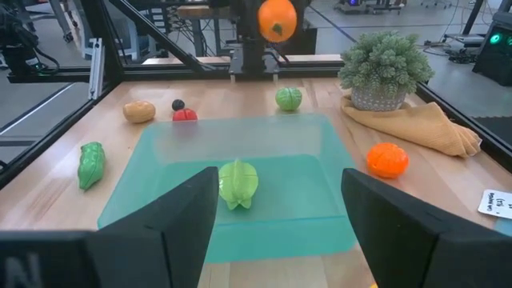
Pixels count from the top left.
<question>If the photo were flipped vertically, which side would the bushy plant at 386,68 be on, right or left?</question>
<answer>Right</answer>
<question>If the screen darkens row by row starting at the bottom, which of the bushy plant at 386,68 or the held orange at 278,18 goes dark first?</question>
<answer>The bushy plant</answer>
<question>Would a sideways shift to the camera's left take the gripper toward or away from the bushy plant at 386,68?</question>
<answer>Away from</answer>
